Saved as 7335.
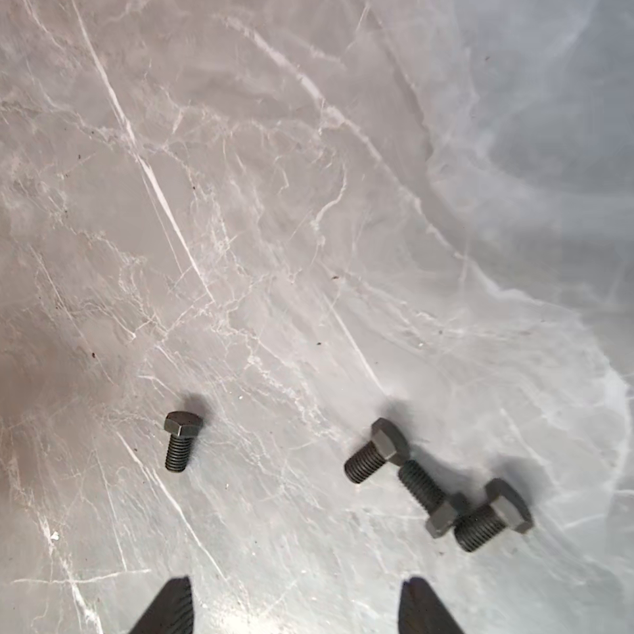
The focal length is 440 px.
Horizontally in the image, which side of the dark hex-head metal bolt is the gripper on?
left
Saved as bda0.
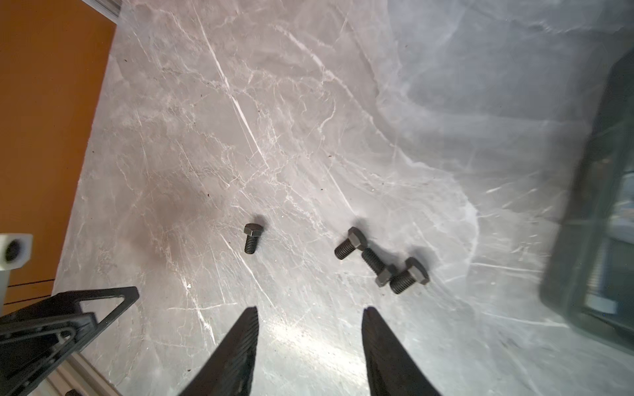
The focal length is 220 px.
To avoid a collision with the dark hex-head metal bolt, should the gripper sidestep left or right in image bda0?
left
